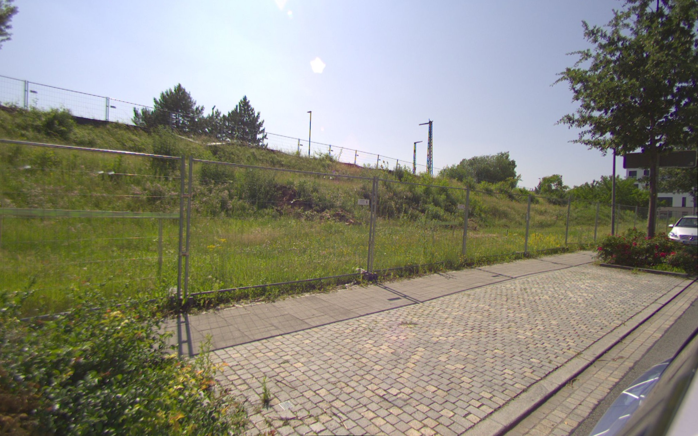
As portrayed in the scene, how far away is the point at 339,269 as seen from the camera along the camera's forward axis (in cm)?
706

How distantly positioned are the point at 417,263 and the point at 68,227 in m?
7.92

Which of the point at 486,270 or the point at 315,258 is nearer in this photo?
the point at 315,258

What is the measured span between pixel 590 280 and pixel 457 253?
291 centimetres

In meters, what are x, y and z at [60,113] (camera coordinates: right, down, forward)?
(-14.43, -4.91, 18.37)

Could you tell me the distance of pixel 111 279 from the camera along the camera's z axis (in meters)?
4.74

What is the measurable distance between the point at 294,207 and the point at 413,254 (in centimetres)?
1078

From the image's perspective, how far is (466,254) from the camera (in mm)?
9545

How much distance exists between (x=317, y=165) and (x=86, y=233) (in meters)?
22.2

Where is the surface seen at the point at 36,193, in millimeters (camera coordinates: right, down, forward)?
(-8413, -545, 9856)

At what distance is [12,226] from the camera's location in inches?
287

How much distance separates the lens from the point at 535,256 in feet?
37.9

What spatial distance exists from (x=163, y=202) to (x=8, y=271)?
7859 millimetres

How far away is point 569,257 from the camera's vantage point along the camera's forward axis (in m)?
11.8

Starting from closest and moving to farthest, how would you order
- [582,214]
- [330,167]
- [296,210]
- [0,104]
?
[296,210]
[0,104]
[330,167]
[582,214]

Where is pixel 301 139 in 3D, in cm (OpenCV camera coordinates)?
(-367, -620, 3115)

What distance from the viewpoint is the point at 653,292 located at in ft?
22.6

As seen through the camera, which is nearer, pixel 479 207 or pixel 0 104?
pixel 0 104

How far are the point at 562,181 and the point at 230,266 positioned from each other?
84.4 metres

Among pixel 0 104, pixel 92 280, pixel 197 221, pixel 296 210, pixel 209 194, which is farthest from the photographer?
pixel 0 104

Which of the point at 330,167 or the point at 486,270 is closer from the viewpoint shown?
the point at 486,270

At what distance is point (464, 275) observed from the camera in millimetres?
8011

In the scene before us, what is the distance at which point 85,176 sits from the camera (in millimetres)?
12175
